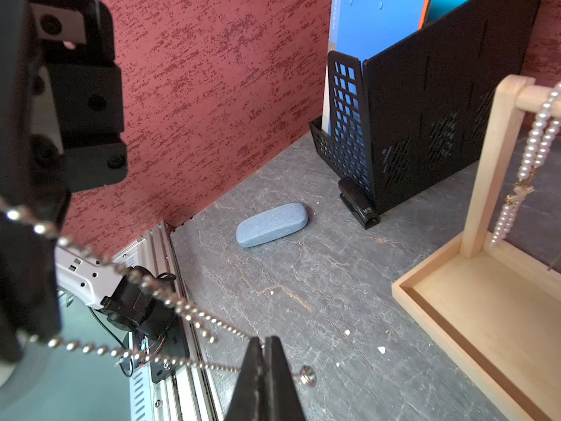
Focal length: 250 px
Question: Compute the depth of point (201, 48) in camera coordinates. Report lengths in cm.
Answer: 56.7 centimetres

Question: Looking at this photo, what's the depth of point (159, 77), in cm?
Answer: 55.0 centimetres

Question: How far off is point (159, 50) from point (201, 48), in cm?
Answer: 9.5 centimetres

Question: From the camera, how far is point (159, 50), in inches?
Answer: 20.7 inches

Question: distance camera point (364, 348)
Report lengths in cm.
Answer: 36.2 centimetres

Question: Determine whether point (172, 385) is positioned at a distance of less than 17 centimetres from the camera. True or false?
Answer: false

